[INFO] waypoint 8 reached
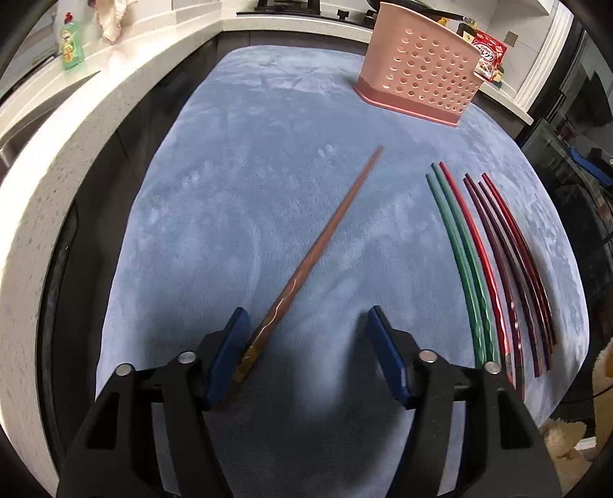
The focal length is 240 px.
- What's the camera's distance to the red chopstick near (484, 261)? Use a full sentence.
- In camera coordinates, the red chopstick near (484, 261) has a depth of 161 mm.
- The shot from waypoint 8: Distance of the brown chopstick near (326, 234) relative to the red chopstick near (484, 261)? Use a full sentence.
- A straight line from the red chopstick near (484, 261) to the brown chopstick near (326, 234) would be 142 mm long.
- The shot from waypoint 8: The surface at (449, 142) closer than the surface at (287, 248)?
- no
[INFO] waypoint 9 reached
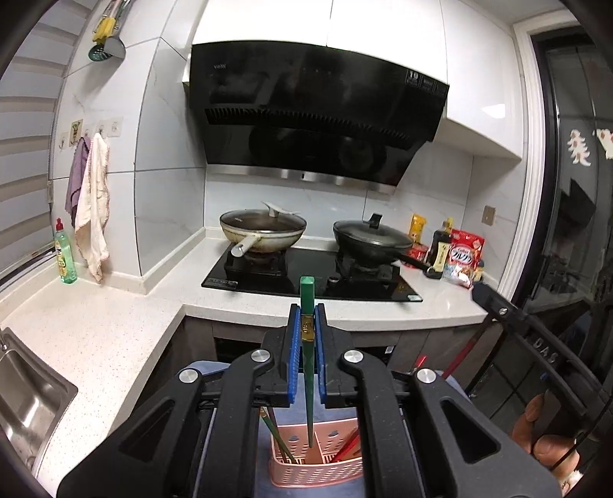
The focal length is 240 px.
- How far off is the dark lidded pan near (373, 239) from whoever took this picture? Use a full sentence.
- Along the camera's viewing axis, the dark lidded pan near (373, 239) is 784 mm out.
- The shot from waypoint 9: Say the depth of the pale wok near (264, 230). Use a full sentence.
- The pale wok near (264, 230) sits 746 mm from the camera.
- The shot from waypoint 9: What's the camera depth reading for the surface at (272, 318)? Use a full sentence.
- The surface at (272, 318) is at a depth of 614 mm.
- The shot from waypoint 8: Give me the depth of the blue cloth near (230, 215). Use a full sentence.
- The camera's distance to the blue cloth near (230, 215) comes out to 144 mm.
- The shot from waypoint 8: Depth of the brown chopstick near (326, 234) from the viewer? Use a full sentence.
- Looking through the camera, the brown chopstick near (326, 234) is about 148 mm away.
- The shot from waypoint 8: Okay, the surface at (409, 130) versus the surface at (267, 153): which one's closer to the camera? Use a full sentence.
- In the comparison between the surface at (409, 130) and the surface at (267, 153), the closer to the camera is the surface at (267, 153).
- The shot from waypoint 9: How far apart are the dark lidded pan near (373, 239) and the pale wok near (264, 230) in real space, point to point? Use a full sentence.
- The dark lidded pan near (373, 239) and the pale wok near (264, 230) sit about 367 mm from each other.
